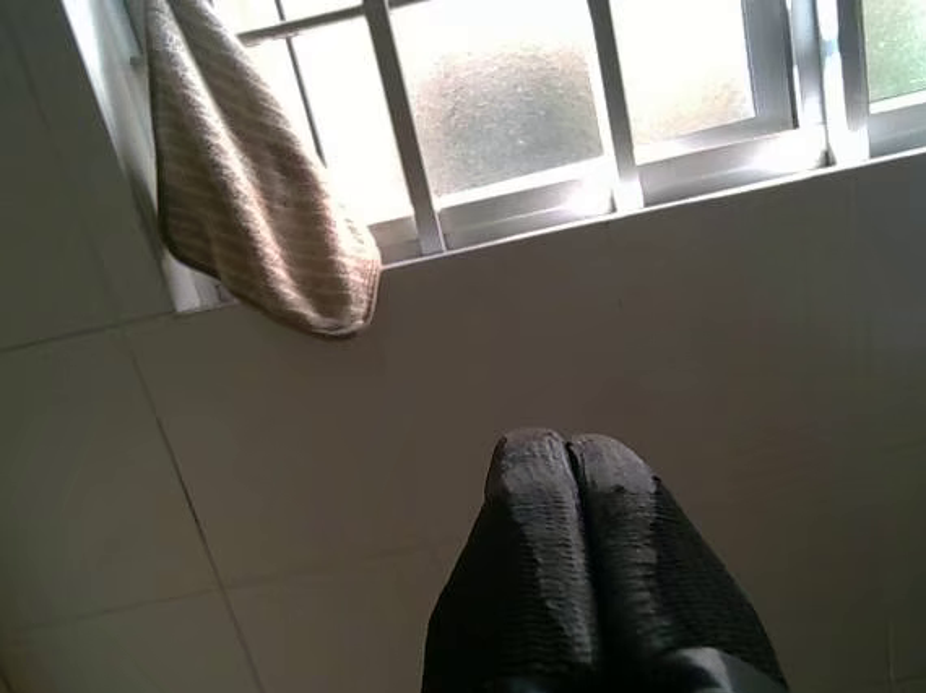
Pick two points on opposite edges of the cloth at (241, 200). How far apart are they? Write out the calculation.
Real span ~ 23.6 cm
Edges: (148, 63), (333, 334)
Span in pixels = sqrt((333 - 148)**2 + (334 - 63)**2) = 328 px
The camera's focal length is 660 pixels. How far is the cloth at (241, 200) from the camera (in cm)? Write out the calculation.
Distance from the camera = focal length * real span / span in pixels = 660 * 23.6 / 328 = 47.5 cm
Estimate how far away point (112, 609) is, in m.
0.546
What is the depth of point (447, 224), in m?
0.554
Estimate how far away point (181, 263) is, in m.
0.495
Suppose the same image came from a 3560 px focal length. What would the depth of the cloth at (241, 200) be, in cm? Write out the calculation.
Distance from the camera = focal length * real span / span in pixels = 3560 * 23.6 / 328 = 256.1 cm
